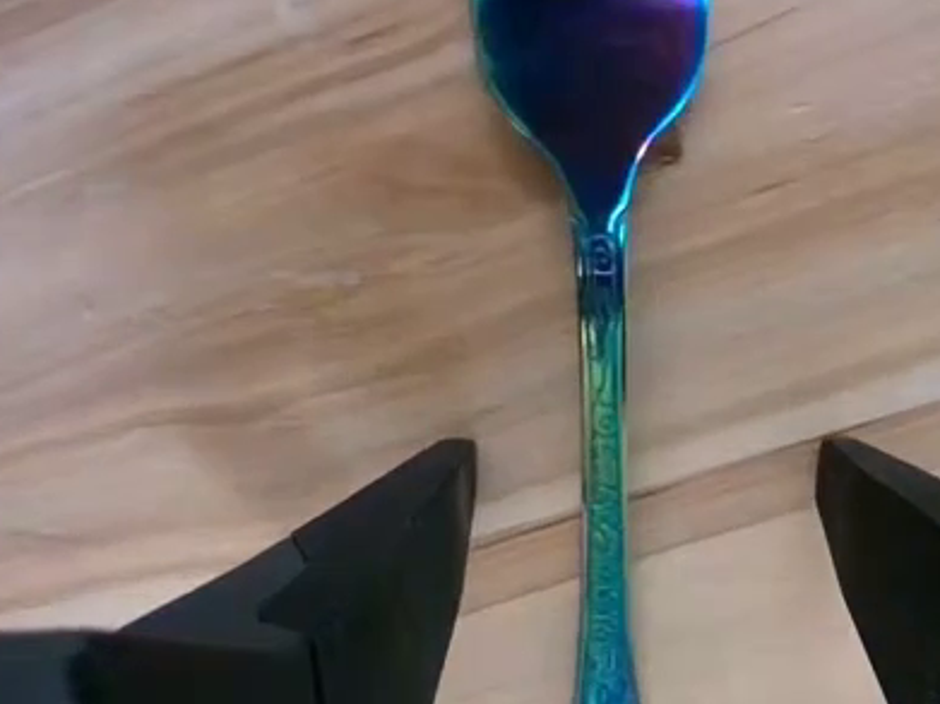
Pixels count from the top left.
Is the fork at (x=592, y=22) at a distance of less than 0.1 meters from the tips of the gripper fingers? yes
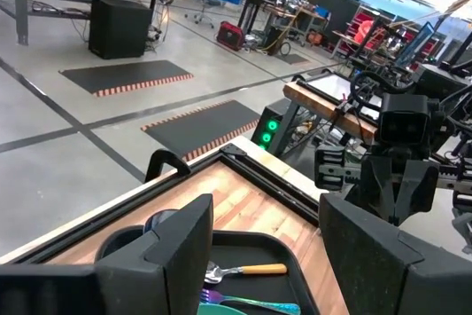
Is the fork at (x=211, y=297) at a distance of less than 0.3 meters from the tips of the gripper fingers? no
